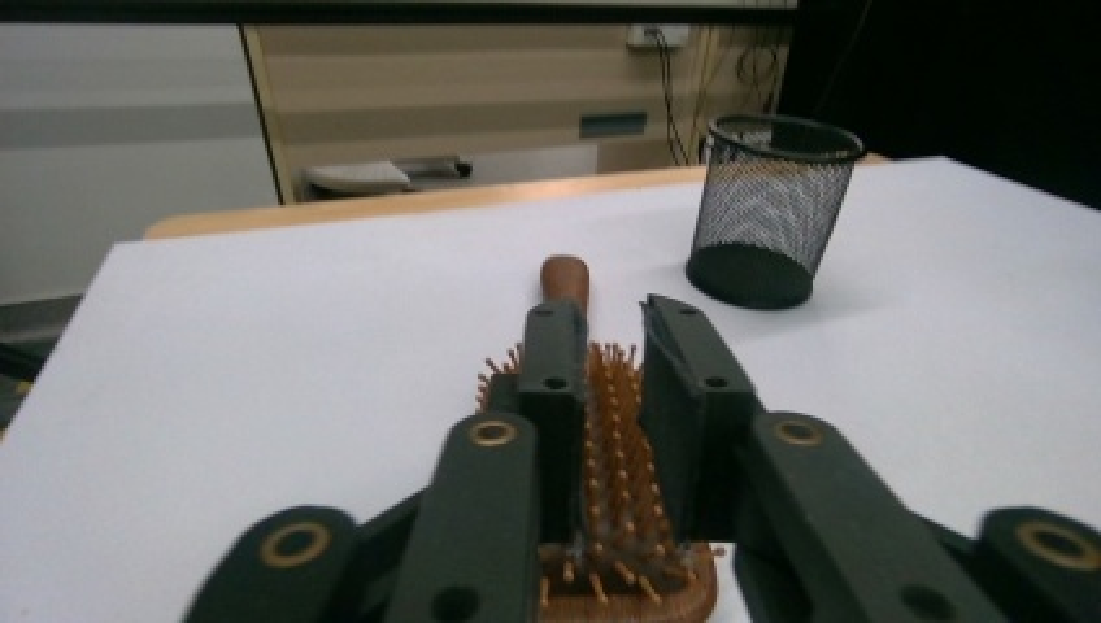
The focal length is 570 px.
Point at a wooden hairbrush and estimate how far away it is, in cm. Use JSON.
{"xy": [601, 593], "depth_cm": 14.4}
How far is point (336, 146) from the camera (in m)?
1.394
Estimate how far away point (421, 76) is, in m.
1.368
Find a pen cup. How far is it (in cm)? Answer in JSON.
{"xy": [782, 162], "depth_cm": 30.0}
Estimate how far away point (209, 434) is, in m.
0.243
